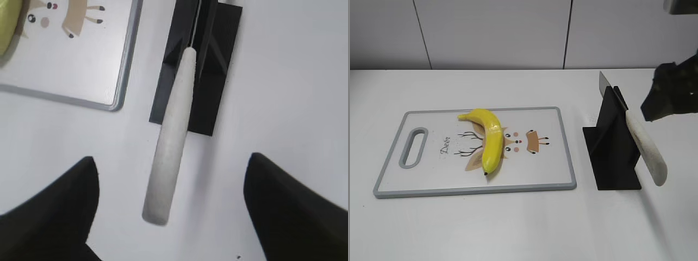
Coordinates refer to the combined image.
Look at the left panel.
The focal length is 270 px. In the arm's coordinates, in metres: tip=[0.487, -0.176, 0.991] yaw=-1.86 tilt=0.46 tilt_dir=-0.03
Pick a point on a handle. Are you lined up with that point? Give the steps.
Handle: at (171, 147)
Spot straight below the gripper: (182, 158)
Gap right in the image ≈ -0.007 m
Gap up in the image ≈ 0.007 m
Image right, in the arm's axes = (cos(yaw), sin(yaw)) = (cos(-1.86), sin(-1.86)) = (-0.285, -0.958)
Image up, in the arm's axes = (-sin(yaw), cos(yaw)) = (0.958, -0.285)
Move = gap right * image right + gap up * image up = -0.007 * (-0.285, -0.958) + 0.007 * (0.958, -0.285) = (0.009, 0.005) m
Target = tip + move = (0.487, -0.176) + (0.009, 0.005) = (0.496, -0.171) m
Distance to move = sqrt(0.009^2 + 0.005^2) = 0.010 m
Lined up (within 0.02 m)? 0.010 < 0.02, so yes
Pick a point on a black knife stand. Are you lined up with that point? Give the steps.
Black knife stand: at (198, 71)
Spot straight below the gripper: (182, 158)
Gap right in the image ≈ 0.011 m
Gap up in the image ≈ 0.064 m
Image right, in the arm's axes = (cos(yaw), sin(yaw)) = (cos(-1.86), sin(-1.86)) = (-0.285, -0.958)
Image up, in the arm's axes = (-sin(yaw), cos(yaw)) = (0.958, -0.285)
Move = gap right * image right + gap up * image up = 0.011 * (-0.285, -0.958) + 0.064 * (0.958, -0.285) = (0.058, -0.029) m
Target = tip + move = (0.487, -0.176) + (0.058, -0.029) = (0.545, -0.205) m
Distance to move = sqrt(0.058^2 + (-0.029)^2) = 0.065 m
Lined up (within 0.02 m)? 0.065 >= 0.02, so no
